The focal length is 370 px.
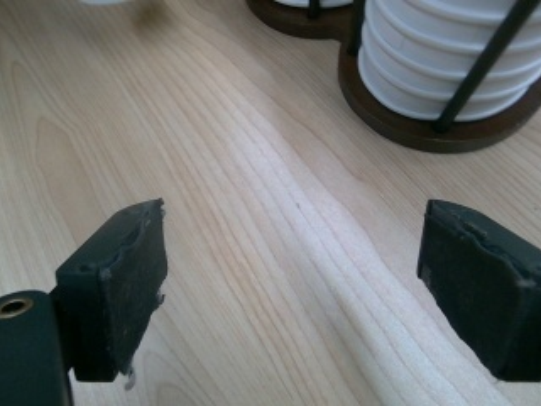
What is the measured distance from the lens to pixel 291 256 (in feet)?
0.567

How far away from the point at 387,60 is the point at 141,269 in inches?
5.62

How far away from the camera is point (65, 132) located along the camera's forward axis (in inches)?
8.48

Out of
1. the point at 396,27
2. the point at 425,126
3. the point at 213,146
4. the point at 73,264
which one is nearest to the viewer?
the point at 73,264

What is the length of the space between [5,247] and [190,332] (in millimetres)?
111

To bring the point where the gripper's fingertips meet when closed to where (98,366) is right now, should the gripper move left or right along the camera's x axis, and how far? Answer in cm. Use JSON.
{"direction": "left", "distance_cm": 3.9}

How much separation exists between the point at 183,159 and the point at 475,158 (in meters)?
0.151

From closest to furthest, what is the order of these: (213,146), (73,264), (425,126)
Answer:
(73,264) → (425,126) → (213,146)

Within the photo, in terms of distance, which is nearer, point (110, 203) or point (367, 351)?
point (367, 351)

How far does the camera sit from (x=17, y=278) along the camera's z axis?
0.593 feet

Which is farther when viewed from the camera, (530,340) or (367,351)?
(367,351)

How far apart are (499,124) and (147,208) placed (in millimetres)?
169

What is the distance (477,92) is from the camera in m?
0.159

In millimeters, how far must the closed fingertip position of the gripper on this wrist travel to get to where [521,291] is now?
61

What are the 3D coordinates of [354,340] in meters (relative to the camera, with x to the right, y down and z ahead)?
(0.035, 0.058, 0.156)

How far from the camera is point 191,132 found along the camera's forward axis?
0.207m

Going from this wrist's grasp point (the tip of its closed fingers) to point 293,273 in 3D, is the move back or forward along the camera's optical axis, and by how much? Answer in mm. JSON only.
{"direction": "forward", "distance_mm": 57}

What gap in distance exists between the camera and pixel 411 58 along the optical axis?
0.155 metres

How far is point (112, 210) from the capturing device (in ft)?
0.627

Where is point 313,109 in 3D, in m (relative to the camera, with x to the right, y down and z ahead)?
(0.024, -0.052, 0.206)

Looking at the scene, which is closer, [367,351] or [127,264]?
[127,264]

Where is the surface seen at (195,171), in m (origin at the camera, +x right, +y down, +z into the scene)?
(-0.040, -0.017, 0.196)

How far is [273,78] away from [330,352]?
152 millimetres

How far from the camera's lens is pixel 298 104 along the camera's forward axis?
208 mm

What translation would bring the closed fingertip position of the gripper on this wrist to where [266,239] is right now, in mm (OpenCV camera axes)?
(-9, 11, 65)

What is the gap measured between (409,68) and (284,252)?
3.89 inches

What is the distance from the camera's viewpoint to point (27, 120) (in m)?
0.222
